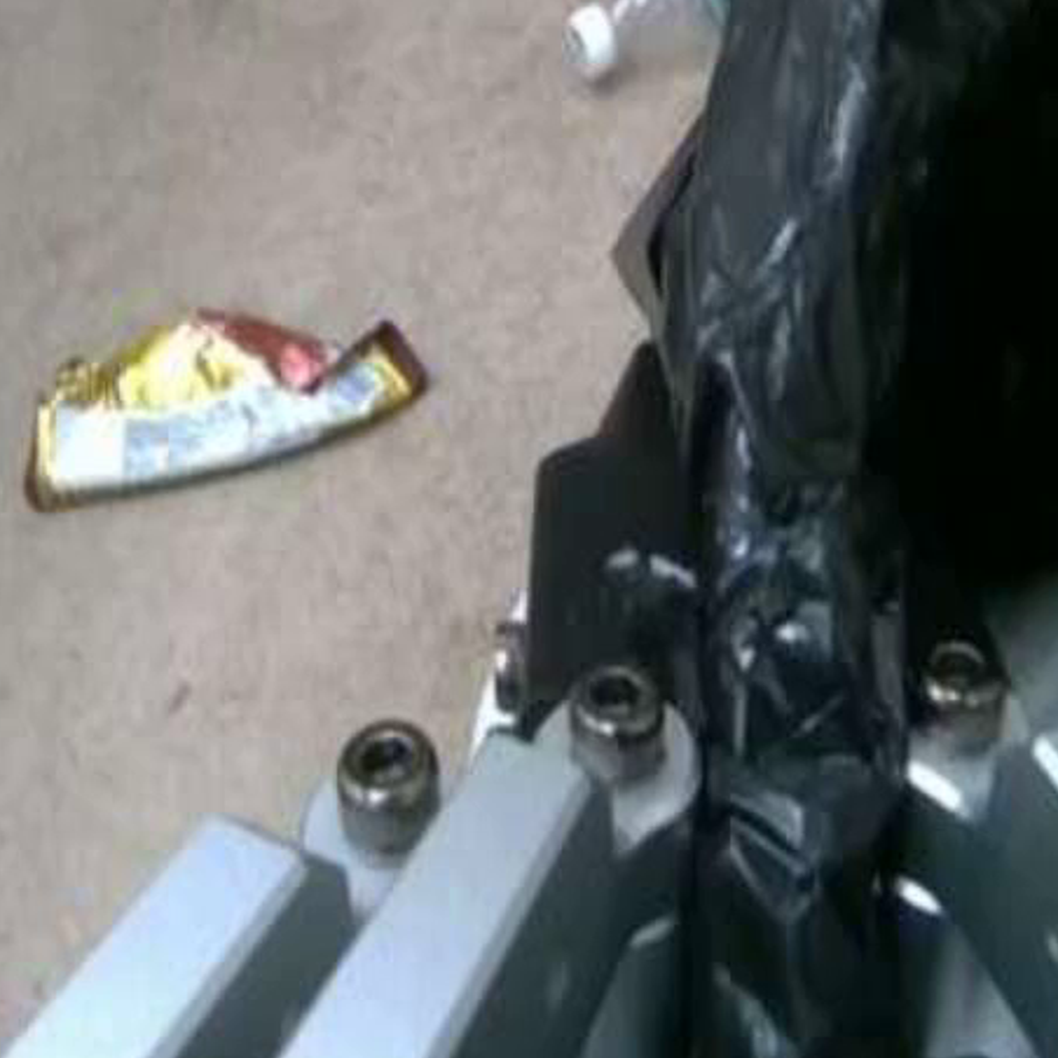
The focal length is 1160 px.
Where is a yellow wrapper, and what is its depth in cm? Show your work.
Pixel: (223, 389)
Endpoints: (33, 439), (407, 342)
Size in the image = sqrt((407 - 33)^2 + (439 - 342)^2) = 386 px
True size ≈ 19.5 cm
Distance = focal length * true size / size in the image = 1160 * 19.5 / 386 = 58.6 cm
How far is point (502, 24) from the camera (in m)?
0.771
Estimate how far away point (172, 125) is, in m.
0.753
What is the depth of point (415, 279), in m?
0.659
